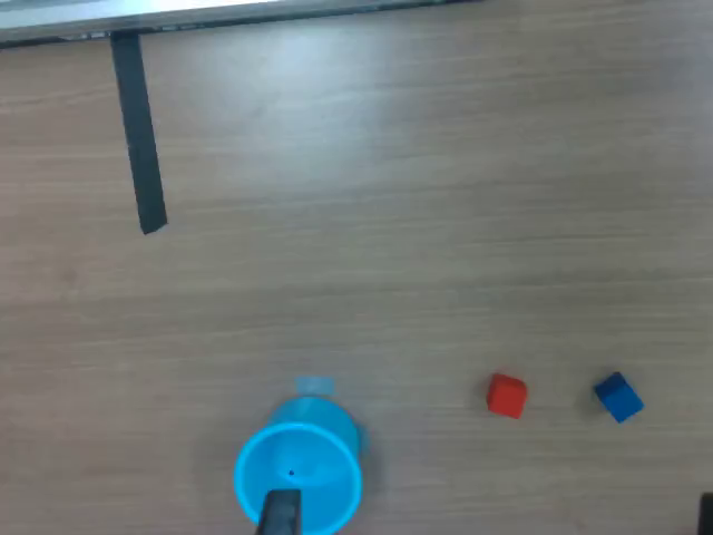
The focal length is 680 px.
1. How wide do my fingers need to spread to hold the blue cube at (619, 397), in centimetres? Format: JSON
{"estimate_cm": 2.5}
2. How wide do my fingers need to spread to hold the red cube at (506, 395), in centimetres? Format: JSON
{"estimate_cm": 3.2}
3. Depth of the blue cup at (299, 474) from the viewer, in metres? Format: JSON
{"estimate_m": 0.600}
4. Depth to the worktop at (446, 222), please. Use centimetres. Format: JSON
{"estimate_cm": 54.9}
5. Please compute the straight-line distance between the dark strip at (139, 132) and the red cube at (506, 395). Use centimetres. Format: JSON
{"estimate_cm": 36.4}
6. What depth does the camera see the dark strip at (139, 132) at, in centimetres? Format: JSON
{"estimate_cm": 55.5}
